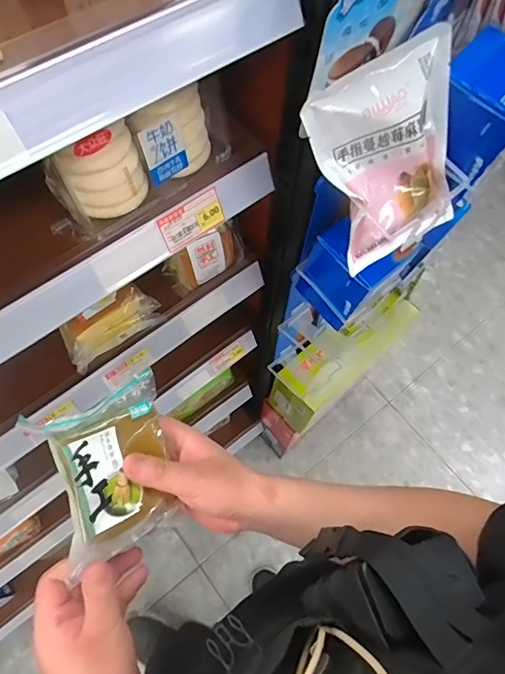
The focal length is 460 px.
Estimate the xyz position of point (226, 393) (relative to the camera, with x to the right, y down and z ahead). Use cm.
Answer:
(-6.3, 13.7, 112.5)

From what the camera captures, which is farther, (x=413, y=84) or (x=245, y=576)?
(x=245, y=576)

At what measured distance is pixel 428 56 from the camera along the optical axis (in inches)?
14.44

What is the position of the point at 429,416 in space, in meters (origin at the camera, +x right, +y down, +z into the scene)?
(0.625, 0.281, 1.629)

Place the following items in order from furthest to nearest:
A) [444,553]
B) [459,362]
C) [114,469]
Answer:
[459,362], [114,469], [444,553]

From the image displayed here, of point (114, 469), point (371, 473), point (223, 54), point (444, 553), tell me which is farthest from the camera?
point (371, 473)

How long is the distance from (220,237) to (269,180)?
0.117m

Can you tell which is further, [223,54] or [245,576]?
[245,576]

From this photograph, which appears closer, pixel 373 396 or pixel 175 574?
pixel 175 574

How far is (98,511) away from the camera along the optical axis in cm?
37.1

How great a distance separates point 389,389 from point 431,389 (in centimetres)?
15.3

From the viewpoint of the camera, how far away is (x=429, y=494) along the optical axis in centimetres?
44.2

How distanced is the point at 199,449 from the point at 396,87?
34.7 cm

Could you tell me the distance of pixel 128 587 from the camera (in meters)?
0.432

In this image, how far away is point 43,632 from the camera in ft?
1.176

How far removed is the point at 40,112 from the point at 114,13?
10.6cm

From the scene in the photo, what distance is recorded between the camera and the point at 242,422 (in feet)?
4.611

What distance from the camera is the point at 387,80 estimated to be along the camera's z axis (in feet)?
1.180

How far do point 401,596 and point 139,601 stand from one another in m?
1.231

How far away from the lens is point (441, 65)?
373 millimetres

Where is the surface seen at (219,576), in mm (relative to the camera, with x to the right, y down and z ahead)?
(-101, 724, 1396)

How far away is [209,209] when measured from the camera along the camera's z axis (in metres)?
0.462

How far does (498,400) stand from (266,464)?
2.866ft
